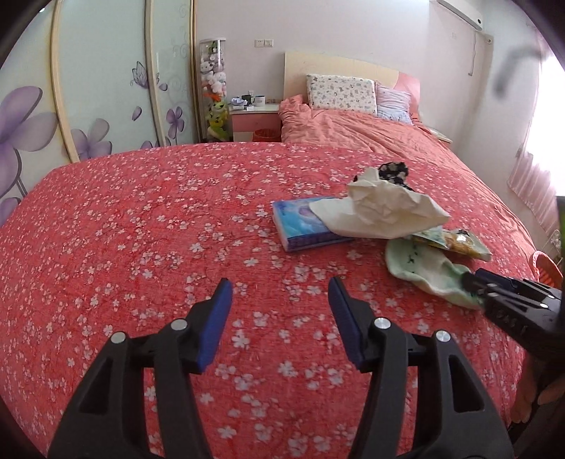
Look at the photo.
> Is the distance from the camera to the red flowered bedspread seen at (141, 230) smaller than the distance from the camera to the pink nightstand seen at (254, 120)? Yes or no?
yes
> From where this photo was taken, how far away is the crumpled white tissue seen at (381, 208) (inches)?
Estimated at 6.4 inches.
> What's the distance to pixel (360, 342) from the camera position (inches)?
Close to 2.7 inches.
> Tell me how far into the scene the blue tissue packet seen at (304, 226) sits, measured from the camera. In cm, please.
I'd estimate 19.1 centimetres.
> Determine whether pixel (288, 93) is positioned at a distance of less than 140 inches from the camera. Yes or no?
yes
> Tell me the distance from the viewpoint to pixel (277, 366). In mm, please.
It's roughly 122 millimetres from the lens.
